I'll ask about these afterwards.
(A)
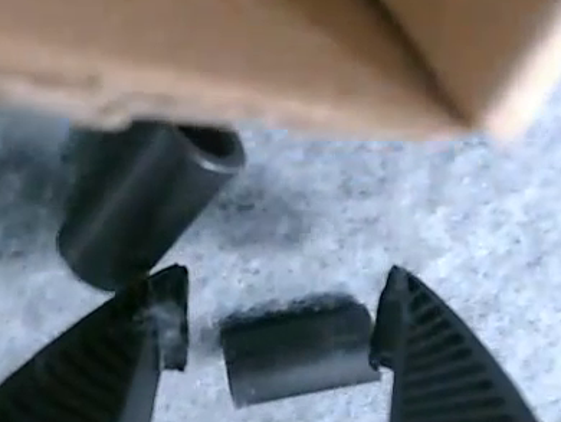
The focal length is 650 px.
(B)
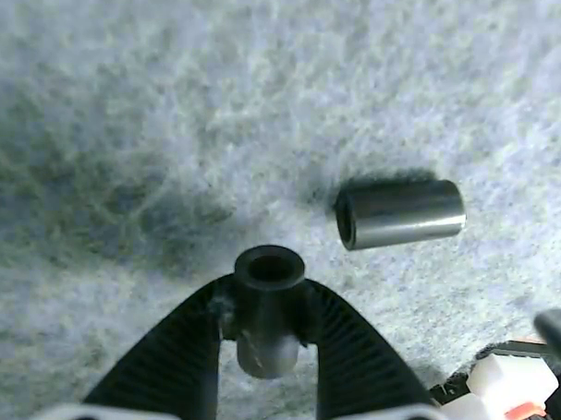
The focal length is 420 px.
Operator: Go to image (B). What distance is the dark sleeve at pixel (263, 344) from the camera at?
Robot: 10.8 centimetres.
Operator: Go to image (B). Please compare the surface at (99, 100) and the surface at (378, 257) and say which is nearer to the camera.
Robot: The surface at (99, 100).
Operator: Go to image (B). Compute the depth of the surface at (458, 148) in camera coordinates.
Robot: 12.1 centimetres.
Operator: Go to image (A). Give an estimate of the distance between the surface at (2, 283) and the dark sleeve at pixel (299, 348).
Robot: 6.3 centimetres.
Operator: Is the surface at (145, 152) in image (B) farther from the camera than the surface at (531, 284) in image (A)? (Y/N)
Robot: N.
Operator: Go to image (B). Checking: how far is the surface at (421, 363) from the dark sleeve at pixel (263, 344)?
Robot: 13.3 centimetres.
